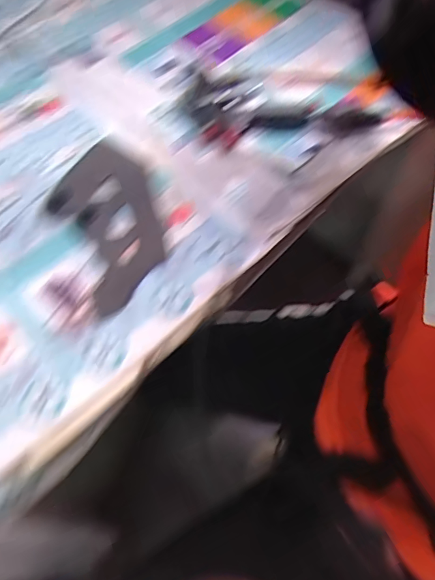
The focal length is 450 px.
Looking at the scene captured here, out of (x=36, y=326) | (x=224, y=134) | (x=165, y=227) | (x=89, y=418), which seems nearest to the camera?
(x=89, y=418)

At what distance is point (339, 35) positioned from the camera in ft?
2.113

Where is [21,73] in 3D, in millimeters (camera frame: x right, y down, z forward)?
(-257, -284, 591)

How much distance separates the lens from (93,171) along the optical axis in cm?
51.6

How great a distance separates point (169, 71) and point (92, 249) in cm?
29.0

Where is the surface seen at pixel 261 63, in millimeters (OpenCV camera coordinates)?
(61, -311, 621)

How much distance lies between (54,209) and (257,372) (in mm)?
346

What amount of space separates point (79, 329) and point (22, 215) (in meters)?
0.162

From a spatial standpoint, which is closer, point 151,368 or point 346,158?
point 151,368

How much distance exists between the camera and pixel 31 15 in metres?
0.640

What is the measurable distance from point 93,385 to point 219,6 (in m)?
0.592

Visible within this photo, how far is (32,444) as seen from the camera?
1.237ft

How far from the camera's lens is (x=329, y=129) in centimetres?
55.8

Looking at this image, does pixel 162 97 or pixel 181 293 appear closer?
pixel 181 293

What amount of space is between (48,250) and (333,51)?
1.558ft

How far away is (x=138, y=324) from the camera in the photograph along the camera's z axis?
1.426ft

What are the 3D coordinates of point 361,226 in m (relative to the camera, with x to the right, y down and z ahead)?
(0.361, -0.159, 1.133)

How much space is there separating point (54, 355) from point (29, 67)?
40.8cm

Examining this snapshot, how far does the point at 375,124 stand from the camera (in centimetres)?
55.7

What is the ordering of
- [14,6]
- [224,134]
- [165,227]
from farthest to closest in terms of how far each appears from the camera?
1. [14,6]
2. [224,134]
3. [165,227]

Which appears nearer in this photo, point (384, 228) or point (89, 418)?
point (89, 418)

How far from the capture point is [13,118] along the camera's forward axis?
56.0 cm

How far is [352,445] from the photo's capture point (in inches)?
19.72
